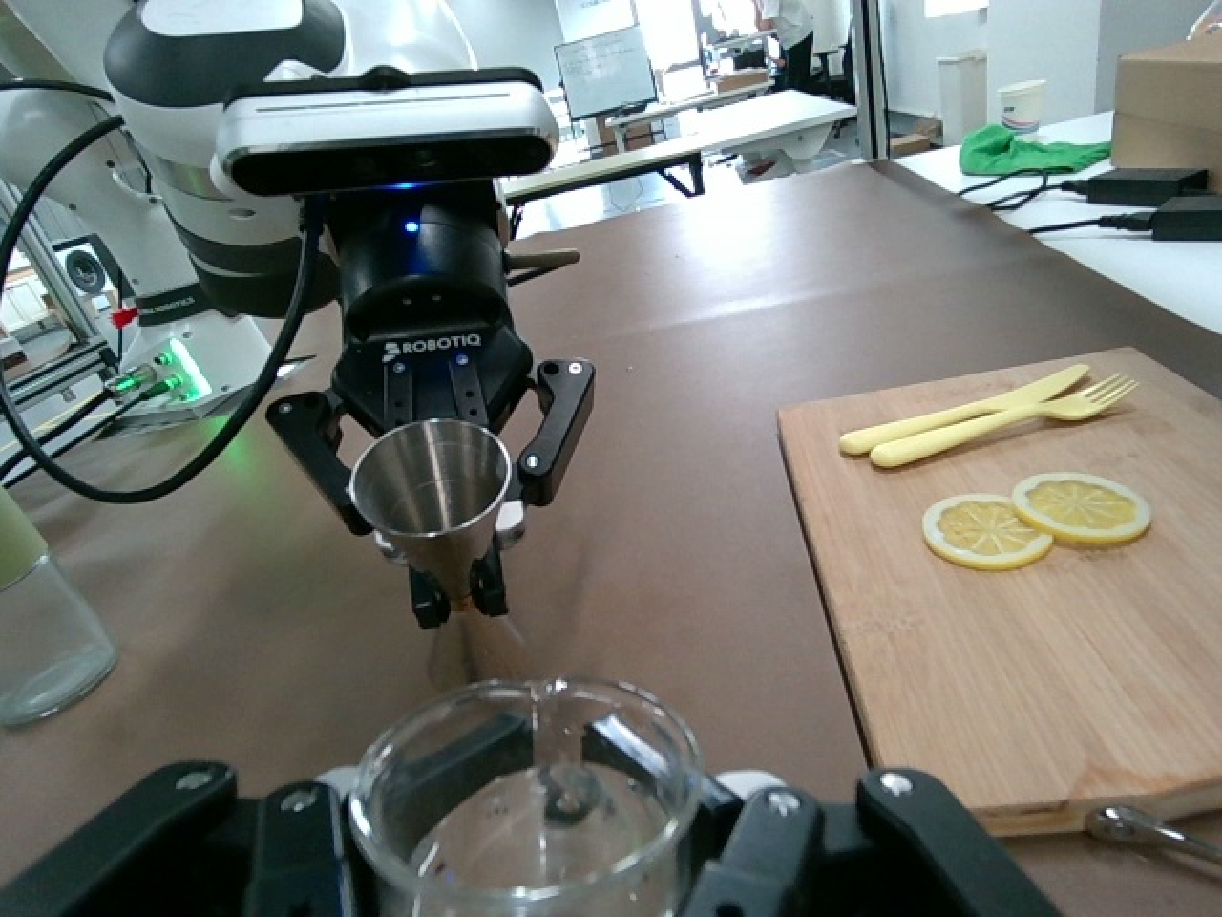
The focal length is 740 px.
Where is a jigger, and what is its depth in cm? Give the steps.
Location: (430, 482)
Edges: (394, 550), (492, 433)
Size in the image = sqrt((492 - 394)^2 + (550 - 433)^2) = 153 px
Actual size: about 4.9 cm
Distance = focal length * actual size / size in the image = 740 * 4.9 / 153 = 23.7 cm
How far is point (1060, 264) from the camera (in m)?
0.706
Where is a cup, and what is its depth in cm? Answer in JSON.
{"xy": [493, 803], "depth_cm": 12.1}
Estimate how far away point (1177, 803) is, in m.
0.233
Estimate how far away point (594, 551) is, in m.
0.458
